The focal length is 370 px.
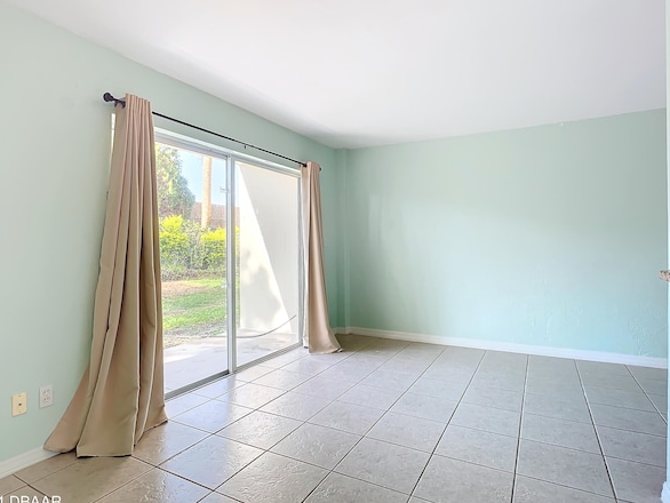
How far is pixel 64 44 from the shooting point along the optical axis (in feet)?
7.10

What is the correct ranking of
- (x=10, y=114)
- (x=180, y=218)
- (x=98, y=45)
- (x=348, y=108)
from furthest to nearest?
(x=348, y=108) > (x=180, y=218) > (x=98, y=45) > (x=10, y=114)

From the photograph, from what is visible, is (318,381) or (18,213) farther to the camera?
(318,381)

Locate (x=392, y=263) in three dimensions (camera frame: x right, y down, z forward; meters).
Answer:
(0.74, 0.15, 4.85)

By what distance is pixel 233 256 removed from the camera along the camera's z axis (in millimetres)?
3425

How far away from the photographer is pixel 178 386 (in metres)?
3.02

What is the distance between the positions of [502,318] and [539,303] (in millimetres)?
406

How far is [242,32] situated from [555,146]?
3417 millimetres

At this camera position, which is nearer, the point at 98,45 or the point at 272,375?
the point at 98,45

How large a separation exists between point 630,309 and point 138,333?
4.41 metres

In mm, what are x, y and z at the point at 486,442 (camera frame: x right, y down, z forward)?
(907, 1151, 2269)

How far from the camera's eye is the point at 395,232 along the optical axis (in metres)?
4.83

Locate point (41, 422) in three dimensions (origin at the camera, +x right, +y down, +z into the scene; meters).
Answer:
(-1.66, 0.97, 2.05)

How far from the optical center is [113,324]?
220 centimetres

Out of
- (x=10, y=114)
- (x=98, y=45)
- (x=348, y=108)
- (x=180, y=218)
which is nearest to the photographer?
(x=10, y=114)

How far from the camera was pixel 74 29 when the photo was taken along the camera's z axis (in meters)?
2.17

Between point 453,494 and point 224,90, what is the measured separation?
3173 mm

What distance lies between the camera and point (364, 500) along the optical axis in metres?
1.74

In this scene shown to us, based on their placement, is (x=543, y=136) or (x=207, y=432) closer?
(x=207, y=432)

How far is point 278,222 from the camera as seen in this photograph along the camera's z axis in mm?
4306

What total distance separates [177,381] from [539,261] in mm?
3818

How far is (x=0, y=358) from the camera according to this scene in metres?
1.89

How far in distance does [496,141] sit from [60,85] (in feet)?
13.3
